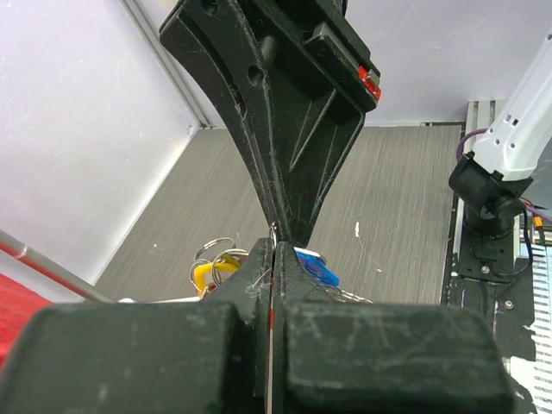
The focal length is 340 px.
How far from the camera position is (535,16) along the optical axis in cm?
55.3

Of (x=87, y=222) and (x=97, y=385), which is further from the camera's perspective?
(x=87, y=222)

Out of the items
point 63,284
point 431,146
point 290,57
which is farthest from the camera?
point 431,146

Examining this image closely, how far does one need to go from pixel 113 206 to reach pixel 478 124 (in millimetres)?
827

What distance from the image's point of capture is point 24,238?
0.658m

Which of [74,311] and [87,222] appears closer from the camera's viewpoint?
[74,311]

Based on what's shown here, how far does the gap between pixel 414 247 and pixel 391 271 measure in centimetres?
5.7

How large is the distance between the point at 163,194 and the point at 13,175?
0.322m

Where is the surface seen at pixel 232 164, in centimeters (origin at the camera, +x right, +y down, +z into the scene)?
(-11.1, -11.2, 85.7)

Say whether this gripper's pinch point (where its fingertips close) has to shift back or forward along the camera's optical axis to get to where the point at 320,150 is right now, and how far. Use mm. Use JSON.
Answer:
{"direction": "forward", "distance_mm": 24}

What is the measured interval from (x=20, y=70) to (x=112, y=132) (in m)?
0.210

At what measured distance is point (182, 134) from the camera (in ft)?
3.247

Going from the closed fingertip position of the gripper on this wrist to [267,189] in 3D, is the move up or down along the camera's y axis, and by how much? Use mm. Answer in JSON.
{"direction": "up", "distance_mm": 26}

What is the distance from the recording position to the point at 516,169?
407mm

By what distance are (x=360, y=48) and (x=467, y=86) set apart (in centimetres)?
64.4

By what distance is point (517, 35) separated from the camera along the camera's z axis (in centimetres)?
58.1

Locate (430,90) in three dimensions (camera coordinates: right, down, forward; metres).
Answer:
(0.329, -0.251, 0.715)

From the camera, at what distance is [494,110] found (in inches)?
26.34

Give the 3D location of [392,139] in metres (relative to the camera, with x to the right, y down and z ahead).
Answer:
(0.251, -0.149, 0.725)

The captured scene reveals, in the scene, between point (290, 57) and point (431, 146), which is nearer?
point (290, 57)

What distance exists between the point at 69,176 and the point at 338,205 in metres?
0.574

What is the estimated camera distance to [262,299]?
83mm

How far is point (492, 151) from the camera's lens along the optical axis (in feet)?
1.383

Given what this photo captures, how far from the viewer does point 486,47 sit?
0.612 meters

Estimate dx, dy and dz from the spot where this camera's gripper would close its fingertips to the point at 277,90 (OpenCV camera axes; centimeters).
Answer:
(0.3, -7.2, 0.9)

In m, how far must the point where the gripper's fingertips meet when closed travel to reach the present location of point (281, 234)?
0.009

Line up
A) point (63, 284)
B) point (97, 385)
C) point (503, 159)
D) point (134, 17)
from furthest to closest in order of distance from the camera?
1. point (134, 17)
2. point (63, 284)
3. point (503, 159)
4. point (97, 385)
